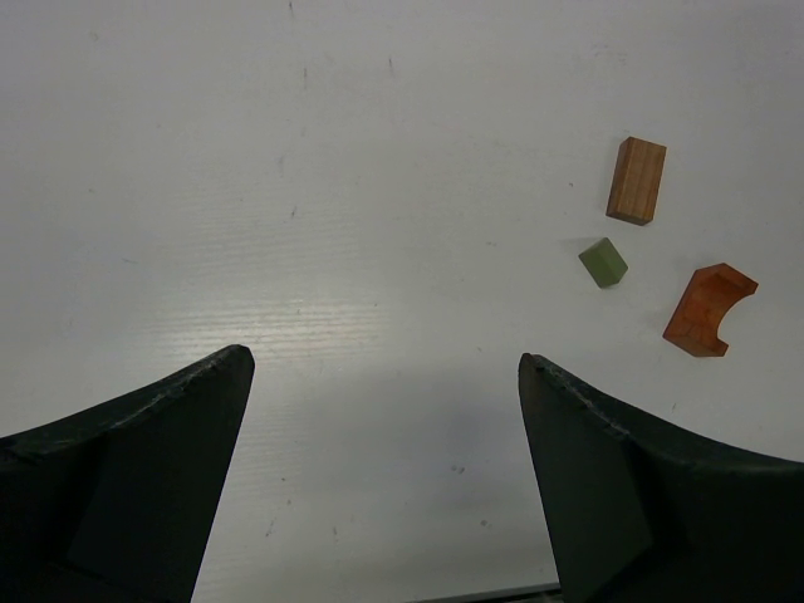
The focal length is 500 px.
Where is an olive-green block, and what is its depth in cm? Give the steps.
Pixel: (607, 266)
Endpoints: (592, 245), (617, 282)
Span in pixels = sqrt((617 - 592)**2 + (282 - 245)**2) = 45 px
True span ~ 3.2 cm
Distance = focal length * true span / span in pixels = 500 * 3.2 / 45 = 35.6 cm
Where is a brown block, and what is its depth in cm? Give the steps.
Pixel: (641, 160)
Endpoints: (628, 221), (644, 141)
Span in pixels = sqrt((644 - 628)**2 + (221 - 141)**2) = 82 px
True span ~ 6.2 cm
Distance = focal length * true span / span in pixels = 500 * 6.2 / 82 = 37.8 cm
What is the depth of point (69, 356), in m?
0.325
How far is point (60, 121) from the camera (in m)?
0.342
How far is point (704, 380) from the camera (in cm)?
35.8
